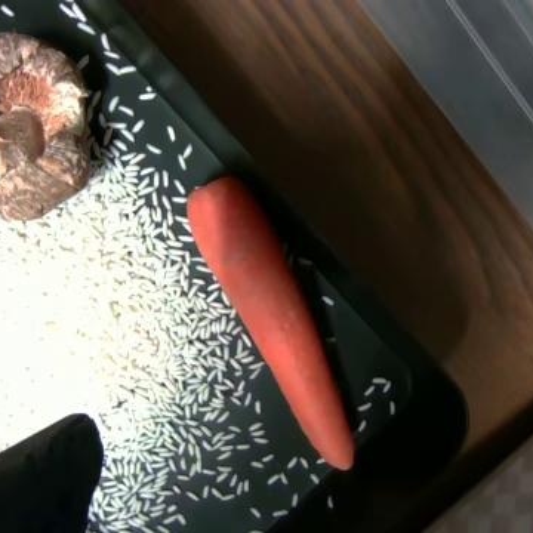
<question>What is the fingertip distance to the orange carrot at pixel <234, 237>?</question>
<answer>around 4.1 in</answer>
